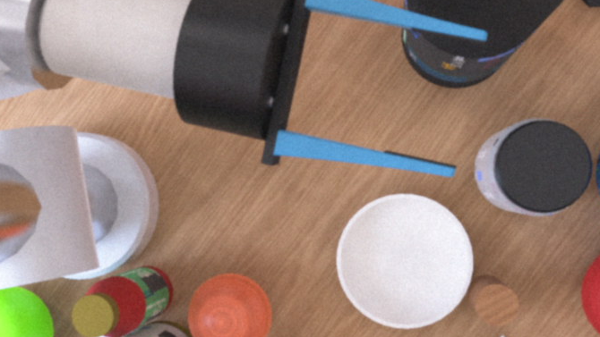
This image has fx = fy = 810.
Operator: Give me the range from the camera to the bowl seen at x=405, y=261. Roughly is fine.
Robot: Its depth is about 0.66 m.
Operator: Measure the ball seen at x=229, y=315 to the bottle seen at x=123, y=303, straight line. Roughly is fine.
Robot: approx 0.08 m
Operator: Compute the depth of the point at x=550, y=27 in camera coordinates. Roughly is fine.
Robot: The point at x=550, y=27 sits about 0.66 m away.
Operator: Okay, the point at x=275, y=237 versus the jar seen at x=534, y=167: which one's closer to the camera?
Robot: The jar seen at x=534, y=167 is in front.
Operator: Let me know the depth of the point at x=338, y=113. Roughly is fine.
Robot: Somewhere near 0.67 m.
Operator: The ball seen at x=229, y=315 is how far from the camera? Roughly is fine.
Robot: Roughly 0.61 m.
